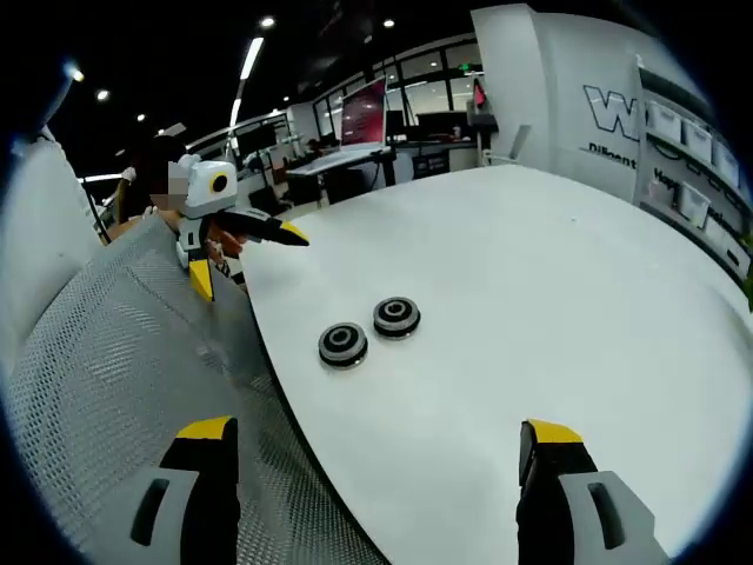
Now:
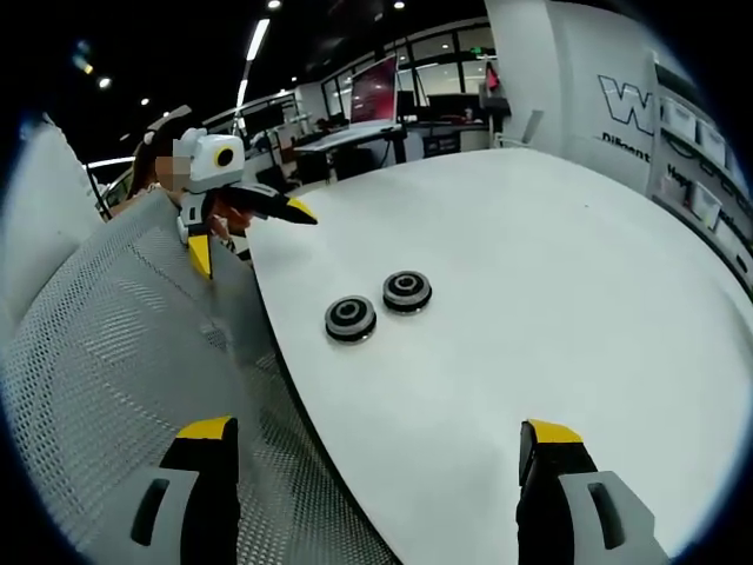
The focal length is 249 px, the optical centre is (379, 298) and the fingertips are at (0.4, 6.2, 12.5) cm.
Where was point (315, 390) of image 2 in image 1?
[311, 411]
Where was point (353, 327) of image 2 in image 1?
[346, 353]
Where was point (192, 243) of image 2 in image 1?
[193, 267]
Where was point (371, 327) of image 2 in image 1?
[362, 352]
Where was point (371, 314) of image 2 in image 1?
[362, 340]
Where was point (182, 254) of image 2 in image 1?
[181, 279]
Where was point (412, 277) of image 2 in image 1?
[401, 303]
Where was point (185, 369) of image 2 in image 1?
[183, 390]
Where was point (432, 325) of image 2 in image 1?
[422, 348]
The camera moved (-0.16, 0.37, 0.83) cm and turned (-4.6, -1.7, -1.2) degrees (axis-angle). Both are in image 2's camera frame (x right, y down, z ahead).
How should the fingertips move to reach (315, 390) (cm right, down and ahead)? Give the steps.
In image 1: (311, 411)
Lens distortion: small
Corrected for the turn = (311, 411) rotated by (4.6, 1.7, 1.2) degrees = (319, 386)
Shift in x = 319 - 315 = 4 px, too small to triangulate
Depth by eye ≈ 17.8 cm
Right of the camera ≈ -4.9 cm
Down from the camera ≈ 7.0 cm
From the fingertips = (right, down, depth) - fingertips = (-4.9, 7.0, 17.8) - (0.4, 6.2, 12.5) = (-5.3, 0.8, 5.3) cm
Between the fingers? no
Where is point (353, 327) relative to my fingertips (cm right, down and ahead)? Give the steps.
In image 1: (346, 353)
Lens distortion: small
Corrected for the turn = (346, 353) rotated by (4.6, 1.7, 1.2) degrees = (353, 332)
Shift in y = 332 - 327 = 5 px, too small to triangulate
Depth by eye ≈ 19.4 cm
Right of the camera = (x - centre x) × depth / focal length = (353 - 379) × 19.4 / 249 = -2.0 cm
Down from the camera = (y - centre y) × depth / focal length = (327 - 298) × 19.4 / 249 = 2.3 cm
From the fingertips = (right, down, depth) - fingertips = (-2.0, 2.3, 19.4) - (0.4, 6.2, 12.5) = (-2.4, -3.9, 6.9) cm
Between the fingers? no
